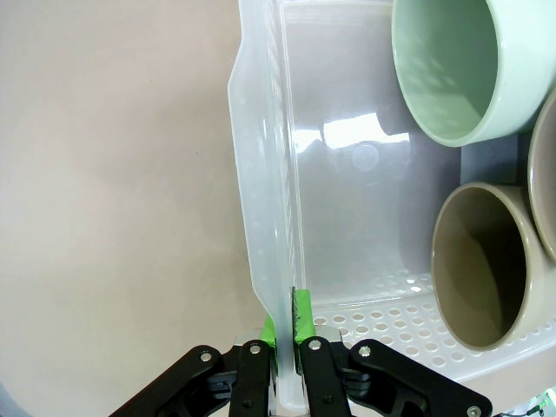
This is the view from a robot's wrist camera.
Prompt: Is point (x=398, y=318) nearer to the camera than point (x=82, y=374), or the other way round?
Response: Point (x=398, y=318).

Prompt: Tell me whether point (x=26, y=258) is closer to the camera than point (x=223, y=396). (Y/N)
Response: N.

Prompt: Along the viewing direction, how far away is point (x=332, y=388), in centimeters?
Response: Around 8 centimetres.

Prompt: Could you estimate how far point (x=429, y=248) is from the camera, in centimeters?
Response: Around 19 centimetres.

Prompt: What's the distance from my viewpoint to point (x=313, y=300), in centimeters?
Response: Around 20 centimetres.

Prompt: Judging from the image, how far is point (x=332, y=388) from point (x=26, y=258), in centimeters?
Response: Around 26 centimetres.

